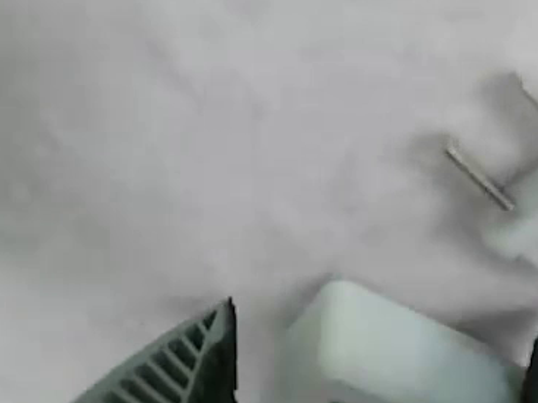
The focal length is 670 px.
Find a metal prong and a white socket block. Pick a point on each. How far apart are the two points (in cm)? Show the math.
Metal prong: pixel (474, 172), depth ≈ 9.9 cm
White socket block: pixel (386, 399), depth ≈ 11.5 cm
Difference in the image plane ≈ 4.0 cm
Depth difference = 11.5 − 9.9 = 1.6 cm
Total distance = √(difference in the image plane² + depth difference²) = √(4.0² + 1.6²) = 4.3 cm
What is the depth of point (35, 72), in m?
0.098
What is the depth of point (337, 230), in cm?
11.2
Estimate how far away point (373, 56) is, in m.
0.091
